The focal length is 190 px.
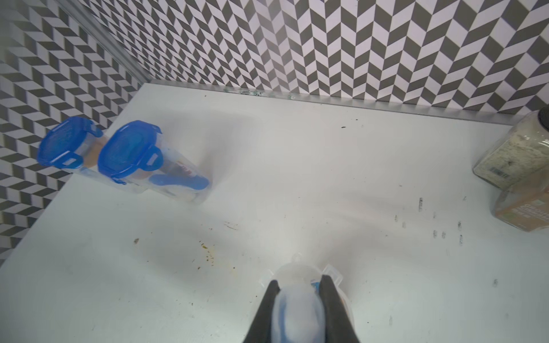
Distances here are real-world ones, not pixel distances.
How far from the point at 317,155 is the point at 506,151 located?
247 mm

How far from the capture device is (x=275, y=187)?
0.35 metres

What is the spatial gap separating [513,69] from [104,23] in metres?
0.86

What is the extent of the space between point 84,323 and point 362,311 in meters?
0.46

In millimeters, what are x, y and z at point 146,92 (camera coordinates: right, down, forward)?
(-433, -246, 578)

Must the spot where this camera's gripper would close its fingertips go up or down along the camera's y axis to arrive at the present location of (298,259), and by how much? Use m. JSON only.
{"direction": "down", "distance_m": 0.063}

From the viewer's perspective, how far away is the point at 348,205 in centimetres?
31.1

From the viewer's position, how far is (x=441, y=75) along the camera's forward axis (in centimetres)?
30.2

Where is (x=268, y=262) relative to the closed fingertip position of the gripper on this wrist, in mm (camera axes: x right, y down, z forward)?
(-34, 71, 205)

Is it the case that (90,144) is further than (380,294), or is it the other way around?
(90,144)

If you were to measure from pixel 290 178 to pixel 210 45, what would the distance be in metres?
0.34

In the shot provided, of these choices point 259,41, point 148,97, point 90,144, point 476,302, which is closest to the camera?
point 476,302

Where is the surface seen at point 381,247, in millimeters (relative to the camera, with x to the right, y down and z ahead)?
(131, 90, 277)

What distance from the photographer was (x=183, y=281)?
12.44 inches

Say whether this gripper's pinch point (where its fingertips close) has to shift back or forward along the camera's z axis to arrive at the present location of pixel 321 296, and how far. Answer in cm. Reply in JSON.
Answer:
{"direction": "back", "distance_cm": 2.8}

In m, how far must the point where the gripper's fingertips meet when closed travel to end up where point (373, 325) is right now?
0.22

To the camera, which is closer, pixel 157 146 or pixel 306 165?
pixel 157 146

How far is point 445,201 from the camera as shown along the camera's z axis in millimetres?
284

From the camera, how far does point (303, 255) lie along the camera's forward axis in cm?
29.4

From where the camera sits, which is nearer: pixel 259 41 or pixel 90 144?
pixel 90 144

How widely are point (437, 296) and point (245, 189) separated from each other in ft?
1.04

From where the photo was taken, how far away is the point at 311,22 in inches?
12.29

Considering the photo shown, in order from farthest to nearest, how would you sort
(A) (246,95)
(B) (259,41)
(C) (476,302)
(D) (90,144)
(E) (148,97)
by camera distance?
(E) (148,97), (A) (246,95), (B) (259,41), (D) (90,144), (C) (476,302)

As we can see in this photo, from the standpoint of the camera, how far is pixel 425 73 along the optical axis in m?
0.31

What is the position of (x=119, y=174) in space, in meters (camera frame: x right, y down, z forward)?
(-0.219, -0.007, 0.245)

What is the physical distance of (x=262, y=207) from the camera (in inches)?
13.39

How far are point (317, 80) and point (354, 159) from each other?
0.577 ft
